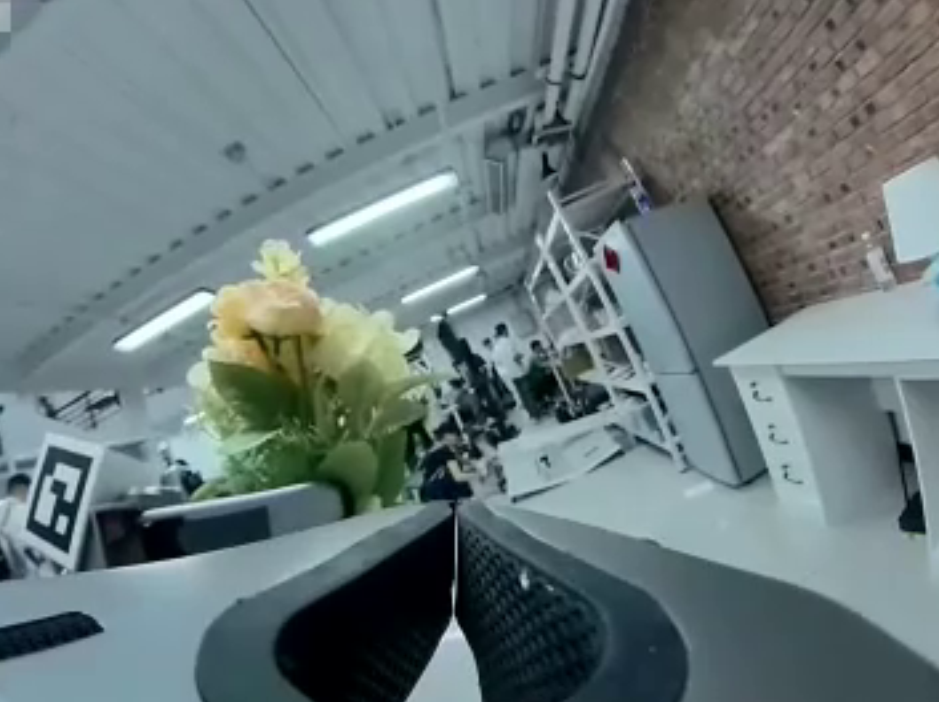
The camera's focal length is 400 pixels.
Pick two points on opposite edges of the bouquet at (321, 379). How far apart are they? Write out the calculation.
Physical size ~ 12.7 cm
Edge pixels: (199, 364), (431, 393)
Apparent size = sqrt((431 - 199)**2 + (393 - 364)**2) = 234 px
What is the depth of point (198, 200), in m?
2.428
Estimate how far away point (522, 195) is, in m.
4.004
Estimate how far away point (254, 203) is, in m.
2.692
